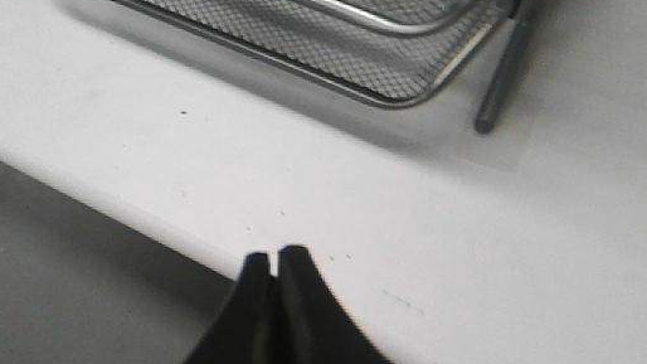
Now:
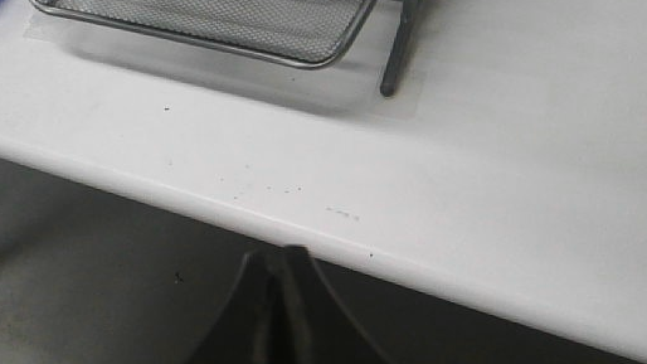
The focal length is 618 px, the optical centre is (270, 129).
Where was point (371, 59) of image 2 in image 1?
[465, 70]
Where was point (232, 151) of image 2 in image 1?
[265, 188]
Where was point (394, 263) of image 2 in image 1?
out of view
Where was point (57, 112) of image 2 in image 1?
[44, 98]
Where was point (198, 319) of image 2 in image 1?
hidden
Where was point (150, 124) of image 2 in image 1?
[162, 132]
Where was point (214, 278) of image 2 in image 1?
hidden
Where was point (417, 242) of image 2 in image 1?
[502, 362]
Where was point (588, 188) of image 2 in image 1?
out of view
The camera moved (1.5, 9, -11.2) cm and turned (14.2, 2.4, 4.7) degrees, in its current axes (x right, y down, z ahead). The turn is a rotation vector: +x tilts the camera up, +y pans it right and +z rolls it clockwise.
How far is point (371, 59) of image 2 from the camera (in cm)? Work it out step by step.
Same point in image 1: (465, 70)
Lens distortion: small
With the camera's turn undone = (465, 70) rotated by (-14.2, -2.4, -4.7) degrees = (438, 209)
Disparity in y = 209 − 59 = 150 px
Pixels from centre = 209 − 129 = 80 px
Depth = (focal length × move down − pixels from centre × move ahead) ÷ disparity = (618 × 9 − 80 × (-11.2)) ÷ 150 = (5562 − (-896)) ÷ 150 = 6458 ÷ 150 = 43.1 cm
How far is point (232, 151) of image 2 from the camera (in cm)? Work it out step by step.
Same point in image 1: (265, 188)
Lens distortion: small
With the camera's turn undone = (265, 188) rotated by (-14.2, -2.4, -4.7) degrees = (250, 351)
Disparity in y = 351 − 151 = 200 px
Pixels from centre = 351 − 129 = 222 px
Depth = (focal length × move down − pixels from centre × move ahead) ÷ disparity = (618 × 9 − 222 × (-11.2)) ÷ 200 = (5562 − (-2486.4)) ÷ 200 = 8048.4 ÷ 200 = 40.2 cm
